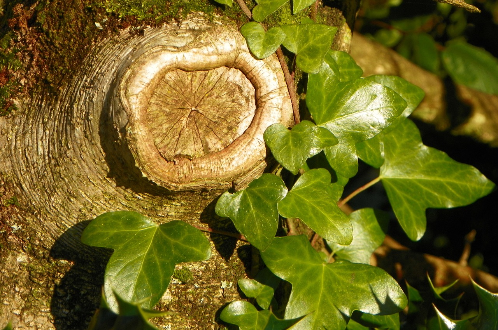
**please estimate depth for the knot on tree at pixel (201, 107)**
approx. 24.6 cm

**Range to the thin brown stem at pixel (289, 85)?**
approx. 25.2 cm

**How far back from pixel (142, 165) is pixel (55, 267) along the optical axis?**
approx. 3.9 cm

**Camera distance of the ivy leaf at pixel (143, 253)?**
approx. 25.0 cm

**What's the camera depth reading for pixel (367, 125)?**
approx. 26.0 cm

